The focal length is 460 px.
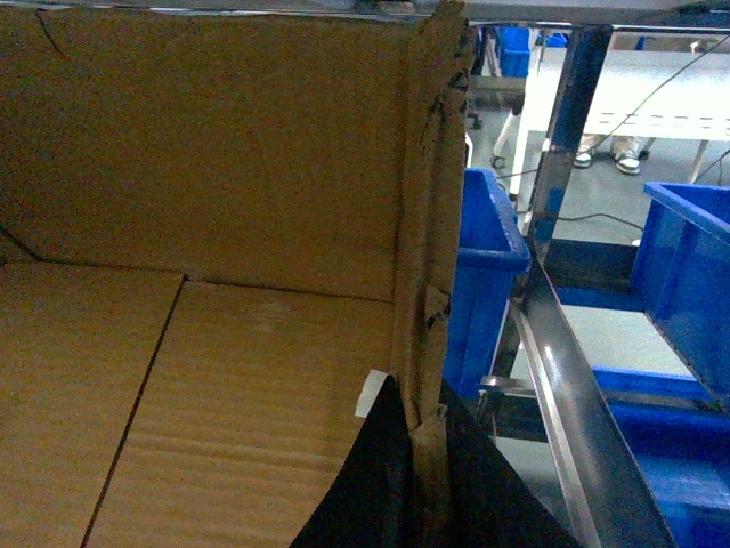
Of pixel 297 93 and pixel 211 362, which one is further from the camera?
pixel 211 362

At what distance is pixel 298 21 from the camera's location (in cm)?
13.9

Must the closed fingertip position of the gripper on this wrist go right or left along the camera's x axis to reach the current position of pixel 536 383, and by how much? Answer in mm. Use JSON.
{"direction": "right", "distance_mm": 202}

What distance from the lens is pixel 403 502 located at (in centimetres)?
6.4

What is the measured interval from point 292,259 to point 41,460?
173 mm

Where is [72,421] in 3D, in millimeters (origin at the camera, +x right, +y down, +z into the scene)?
(-168, 78, 257)

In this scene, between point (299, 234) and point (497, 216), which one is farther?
point (497, 216)

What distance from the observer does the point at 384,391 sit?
0.267 ft

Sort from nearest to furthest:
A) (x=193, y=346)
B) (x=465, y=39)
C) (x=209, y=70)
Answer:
(x=465, y=39), (x=209, y=70), (x=193, y=346)

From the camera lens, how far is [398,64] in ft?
0.483

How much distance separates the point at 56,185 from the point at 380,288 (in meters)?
0.189

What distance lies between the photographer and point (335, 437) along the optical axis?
25.3 cm

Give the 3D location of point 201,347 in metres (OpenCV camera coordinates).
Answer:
(-0.105, 0.040, 0.284)

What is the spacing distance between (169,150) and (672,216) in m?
0.654

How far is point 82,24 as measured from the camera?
161 mm

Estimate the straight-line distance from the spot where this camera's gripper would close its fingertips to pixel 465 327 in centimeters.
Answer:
36.6

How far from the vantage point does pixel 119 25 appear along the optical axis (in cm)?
15.8

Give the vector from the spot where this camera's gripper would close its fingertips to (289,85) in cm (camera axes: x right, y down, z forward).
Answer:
(-4.0, -9.7, 7.0)

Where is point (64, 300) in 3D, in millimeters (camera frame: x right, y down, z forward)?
(-202, 12, 301)

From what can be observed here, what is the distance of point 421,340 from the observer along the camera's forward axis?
0.266 ft

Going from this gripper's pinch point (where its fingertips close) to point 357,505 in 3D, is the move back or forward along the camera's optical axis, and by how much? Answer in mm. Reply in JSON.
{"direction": "back", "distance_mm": 38}

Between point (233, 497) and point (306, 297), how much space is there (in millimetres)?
125

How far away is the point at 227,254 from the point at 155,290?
0.199 ft

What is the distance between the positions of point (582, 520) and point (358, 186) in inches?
14.12

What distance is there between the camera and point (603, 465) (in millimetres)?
379

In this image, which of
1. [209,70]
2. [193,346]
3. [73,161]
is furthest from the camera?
[193,346]
